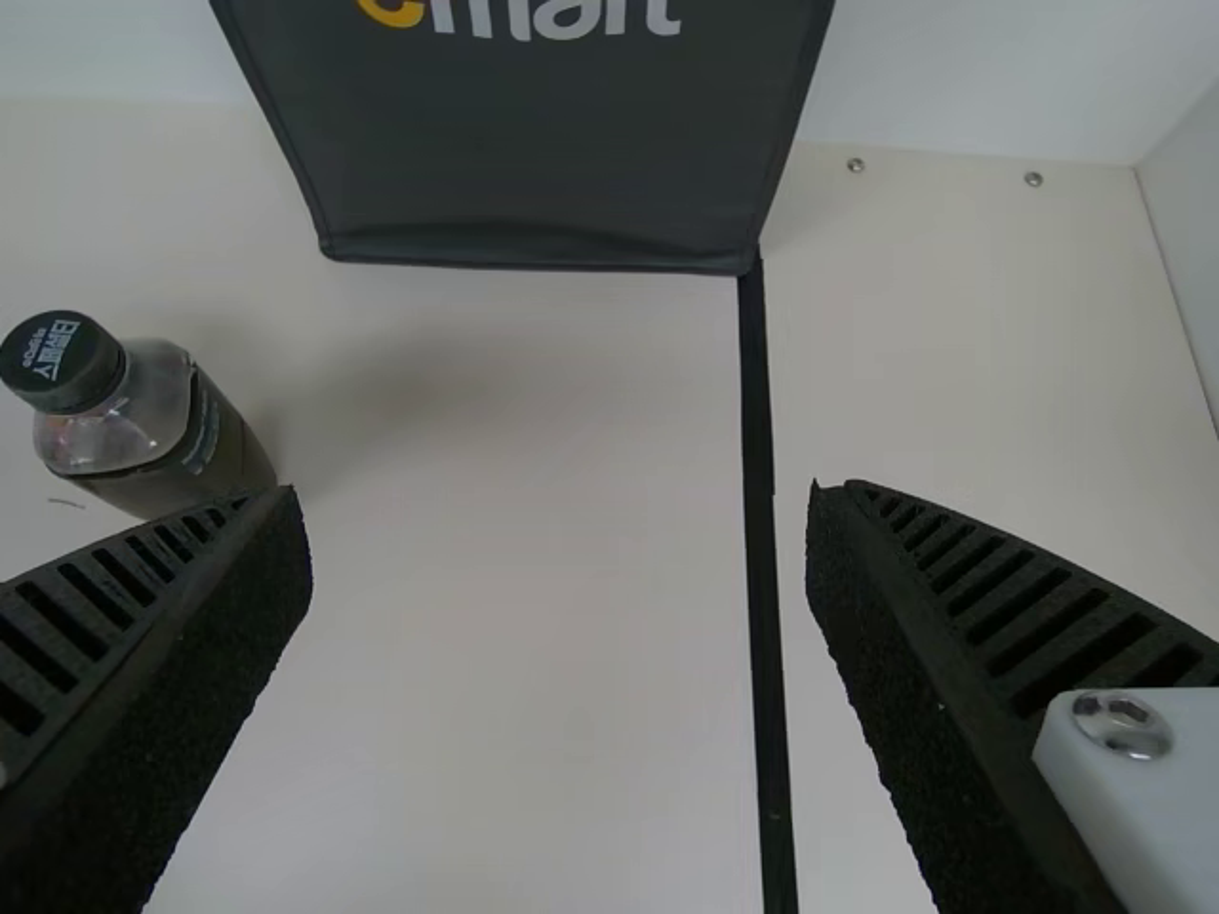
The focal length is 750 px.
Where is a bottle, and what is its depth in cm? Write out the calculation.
Location: (141, 417)
Opposite edges: (60, 477), (195, 363)
Size in the image = sqrt((195 - 60)^2 + (477 - 363)^2) = 177 px
Real size ≈ 7.3 cm
Depth = focal length * real size / size in the image = 750 * 7.3 / 177 = 30.9 cm
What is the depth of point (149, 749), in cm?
7.3
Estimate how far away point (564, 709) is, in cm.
40.2
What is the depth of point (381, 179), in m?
0.441
